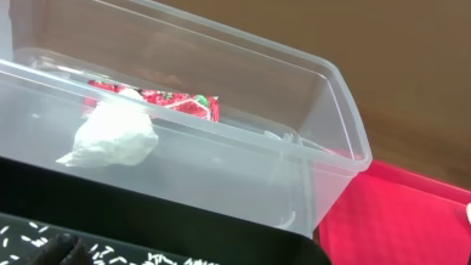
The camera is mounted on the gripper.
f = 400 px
**Please check if the white tissue's width goes beyond 24mm. Reply YES or NO.**
YES

**How far does the camera sit from the white tissue?**
256mm

